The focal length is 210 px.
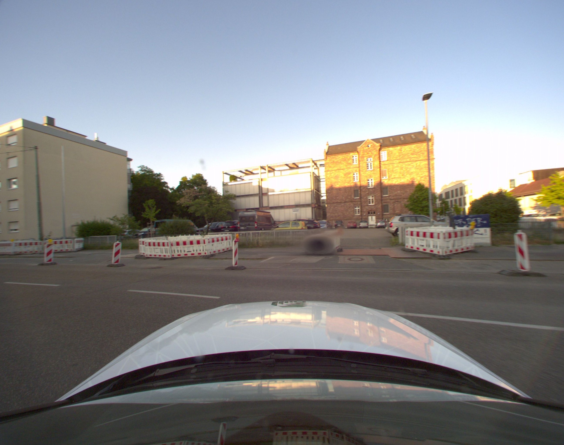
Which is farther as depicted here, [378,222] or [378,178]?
[378,178]

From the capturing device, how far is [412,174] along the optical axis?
145 feet

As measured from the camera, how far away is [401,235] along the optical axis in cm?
1268

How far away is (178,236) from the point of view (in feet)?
60.6

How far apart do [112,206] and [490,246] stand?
1852 inches

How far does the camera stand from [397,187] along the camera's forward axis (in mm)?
45054

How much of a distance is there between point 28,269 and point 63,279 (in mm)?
5637

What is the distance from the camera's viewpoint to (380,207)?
4570cm

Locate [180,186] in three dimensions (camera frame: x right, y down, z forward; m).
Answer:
(-26.48, -8.52, 52.88)

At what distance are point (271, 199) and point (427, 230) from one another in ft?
154

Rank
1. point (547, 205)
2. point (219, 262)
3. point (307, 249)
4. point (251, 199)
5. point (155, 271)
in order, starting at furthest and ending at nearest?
point (251, 199) > point (547, 205) > point (307, 249) > point (219, 262) > point (155, 271)

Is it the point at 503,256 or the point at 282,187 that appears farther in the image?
the point at 282,187

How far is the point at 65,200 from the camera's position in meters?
30.0

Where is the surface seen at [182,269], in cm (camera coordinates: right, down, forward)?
(-451, 209, 916)

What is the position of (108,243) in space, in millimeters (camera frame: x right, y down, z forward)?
(-17298, 2122, 20602)

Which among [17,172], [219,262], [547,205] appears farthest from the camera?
[547,205]

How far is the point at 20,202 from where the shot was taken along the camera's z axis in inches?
1052

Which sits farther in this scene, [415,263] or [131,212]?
[131,212]

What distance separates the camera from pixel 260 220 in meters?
20.3

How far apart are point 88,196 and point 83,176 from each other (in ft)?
9.54

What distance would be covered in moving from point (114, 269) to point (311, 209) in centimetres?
4392

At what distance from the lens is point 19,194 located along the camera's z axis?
2672 centimetres

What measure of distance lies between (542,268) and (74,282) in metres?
15.3
